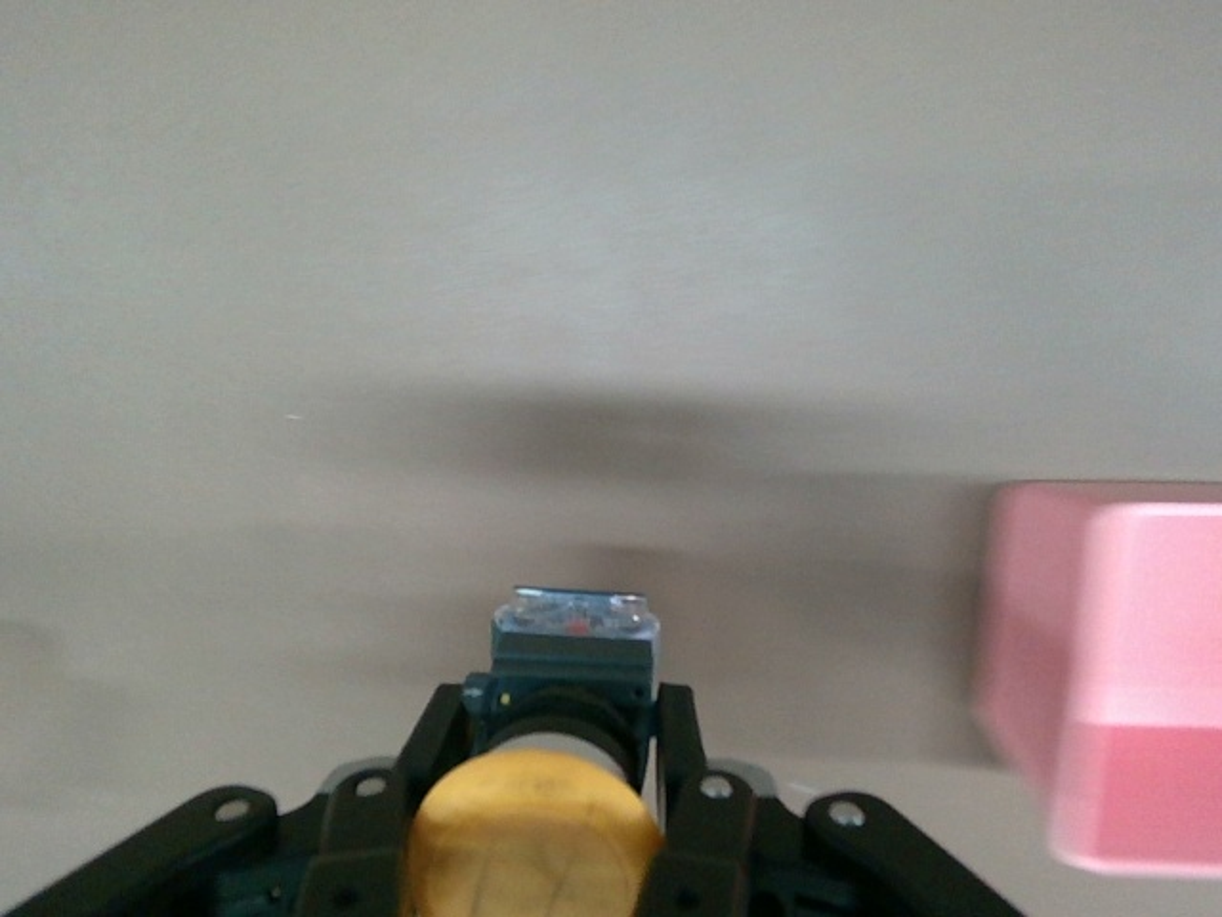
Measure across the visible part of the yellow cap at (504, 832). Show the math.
True size ≈ 3.7 cm
Edge pixels: (411, 832), (659, 832)
Size in the image = 659 - 411 = 248 px
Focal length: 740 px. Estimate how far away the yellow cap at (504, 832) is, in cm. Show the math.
Distance from the camera = focal length * true size / size in the image = 740 * 3.7 / 248 = 11.0 cm
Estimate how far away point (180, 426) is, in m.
0.267
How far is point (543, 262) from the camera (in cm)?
25.6
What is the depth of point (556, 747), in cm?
11.9
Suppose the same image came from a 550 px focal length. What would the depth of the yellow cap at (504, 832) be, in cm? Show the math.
Distance from the camera = focal length * true size / size in the image = 550 * 3.7 / 248 = 8.2 cm
